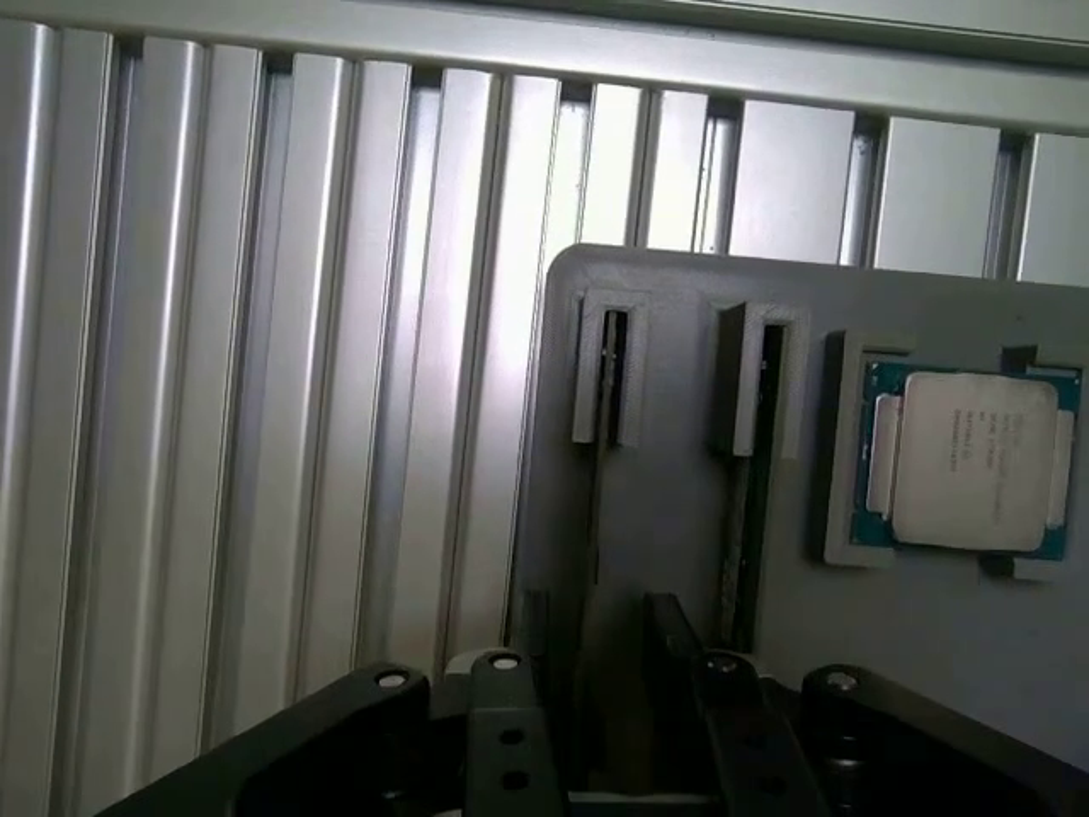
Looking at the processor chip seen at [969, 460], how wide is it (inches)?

2.0 inches

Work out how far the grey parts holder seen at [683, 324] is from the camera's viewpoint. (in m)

0.173 meters

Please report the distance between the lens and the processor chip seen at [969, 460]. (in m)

0.159 meters

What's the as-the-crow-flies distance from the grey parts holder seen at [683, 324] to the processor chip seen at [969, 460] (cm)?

7.6 centimeters

